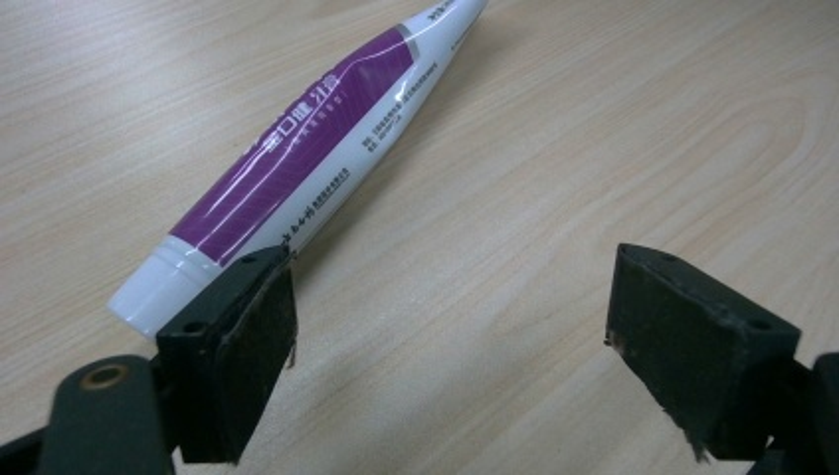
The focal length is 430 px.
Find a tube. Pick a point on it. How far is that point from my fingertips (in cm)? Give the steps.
Where the fingertips would meet: pixel (456, 266), depth ≈ 11.4 cm
Tube: pixel (272, 200), depth ≈ 12.2 cm
Forward = object depth − fingertip depth = 12.2 − 11.4 = 0.8 cm
Right of the fingertips ≈ -5.2 cm
Down from the fingertips ≈ -1.8 cm
Total distance = √(forward² + right² + down²) = √(0.8² + (-5.2)² + (-1.8)²) = 5.6 cm
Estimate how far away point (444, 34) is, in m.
0.161
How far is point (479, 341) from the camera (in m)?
0.127
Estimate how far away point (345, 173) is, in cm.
13.5
